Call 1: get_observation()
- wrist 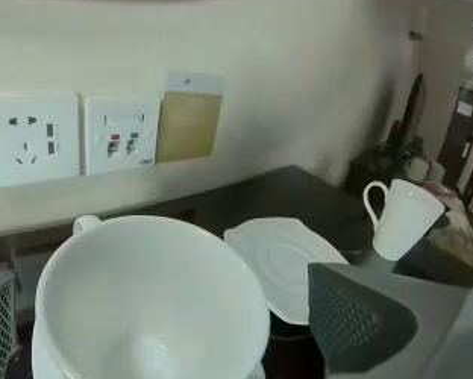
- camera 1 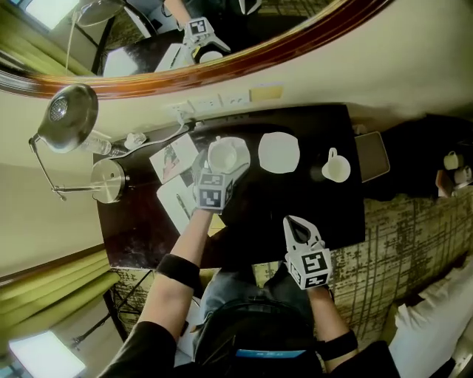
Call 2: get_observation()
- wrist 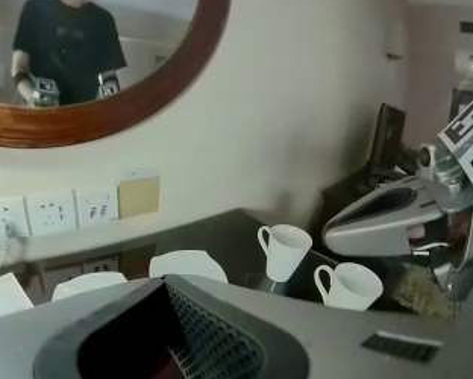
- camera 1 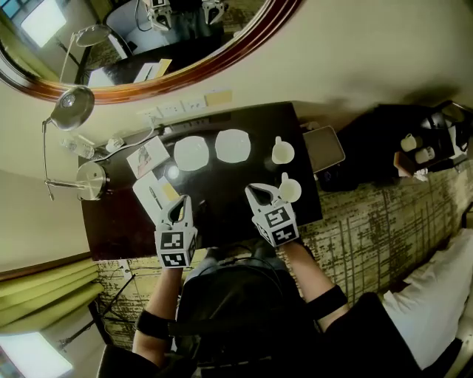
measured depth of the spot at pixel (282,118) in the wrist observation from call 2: 31.2 inches
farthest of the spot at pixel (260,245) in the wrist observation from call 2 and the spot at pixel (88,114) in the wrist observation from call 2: the spot at pixel (260,245) in the wrist observation from call 2
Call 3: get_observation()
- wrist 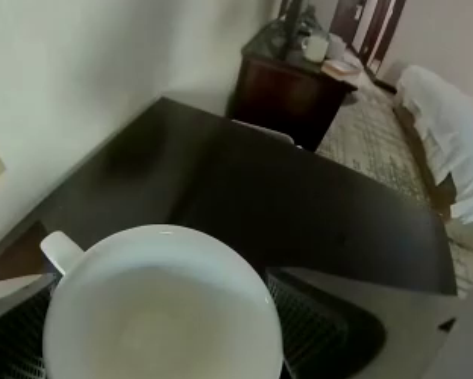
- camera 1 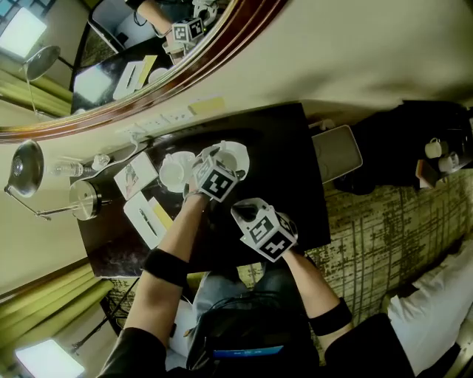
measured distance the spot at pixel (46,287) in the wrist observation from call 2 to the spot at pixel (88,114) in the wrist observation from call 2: 12.9 inches
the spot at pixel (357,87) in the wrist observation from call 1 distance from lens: 29.8 inches
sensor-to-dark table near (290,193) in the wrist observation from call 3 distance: 12.0 inches
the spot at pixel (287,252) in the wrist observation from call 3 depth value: 9.9 inches
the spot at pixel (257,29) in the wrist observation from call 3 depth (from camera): 41.7 inches
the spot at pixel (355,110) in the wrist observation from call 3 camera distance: 96.0 inches
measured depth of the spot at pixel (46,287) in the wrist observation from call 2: 11.9 inches
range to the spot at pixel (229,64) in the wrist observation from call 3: 31.4 inches
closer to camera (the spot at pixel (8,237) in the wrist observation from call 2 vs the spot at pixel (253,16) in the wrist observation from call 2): the spot at pixel (8,237) in the wrist observation from call 2
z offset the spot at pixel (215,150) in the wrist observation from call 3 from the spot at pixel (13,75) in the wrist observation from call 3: 8.1 inches
